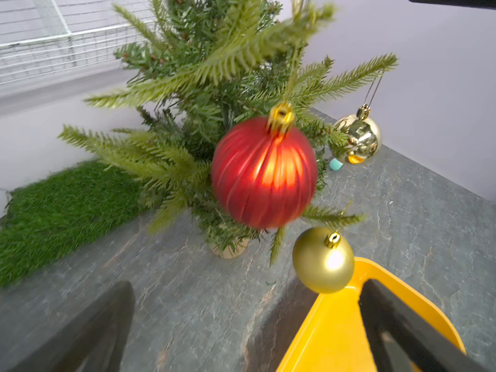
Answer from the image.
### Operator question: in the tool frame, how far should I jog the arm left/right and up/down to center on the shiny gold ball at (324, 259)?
6.9cm to the right, 6.6cm down.

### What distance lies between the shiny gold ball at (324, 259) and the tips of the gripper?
Roughly 12.2cm.

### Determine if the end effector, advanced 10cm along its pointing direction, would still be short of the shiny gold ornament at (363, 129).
Yes.

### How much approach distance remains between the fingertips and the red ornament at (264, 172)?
Roughly 1.8cm.

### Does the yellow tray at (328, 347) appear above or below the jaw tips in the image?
Below.

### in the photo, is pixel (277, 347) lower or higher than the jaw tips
Lower.

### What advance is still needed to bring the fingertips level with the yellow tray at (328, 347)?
Roughly 11.9cm.

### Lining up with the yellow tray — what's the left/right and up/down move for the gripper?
12.3cm to the right, 27.5cm down.

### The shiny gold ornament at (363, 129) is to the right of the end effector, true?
Yes.

